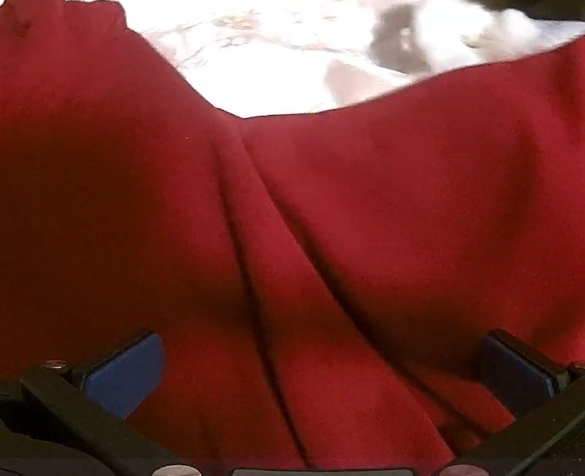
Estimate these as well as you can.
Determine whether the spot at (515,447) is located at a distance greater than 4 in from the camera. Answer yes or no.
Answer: no
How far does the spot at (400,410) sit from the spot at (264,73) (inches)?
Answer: Somewhere around 7.0 in.
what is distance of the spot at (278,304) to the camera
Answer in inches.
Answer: The depth is 6.8 in.
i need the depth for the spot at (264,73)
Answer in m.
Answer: 0.246 m.
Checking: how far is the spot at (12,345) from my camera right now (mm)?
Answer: Somewhere near 182 mm.
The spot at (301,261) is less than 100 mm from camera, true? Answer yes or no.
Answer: no
